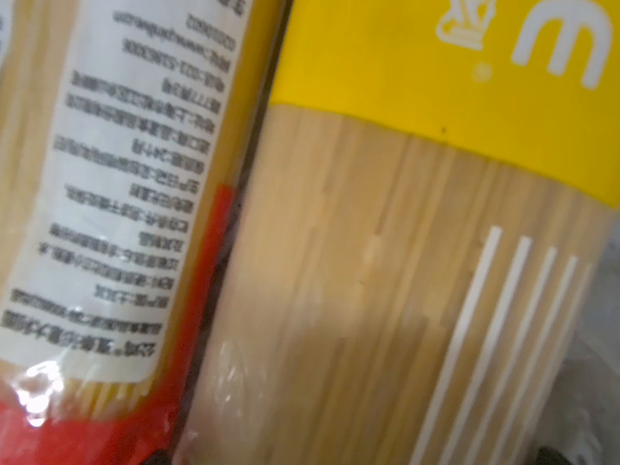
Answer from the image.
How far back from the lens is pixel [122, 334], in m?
0.085 m
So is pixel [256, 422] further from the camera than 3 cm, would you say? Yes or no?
yes
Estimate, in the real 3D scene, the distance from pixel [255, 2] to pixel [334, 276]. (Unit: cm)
6.3 cm
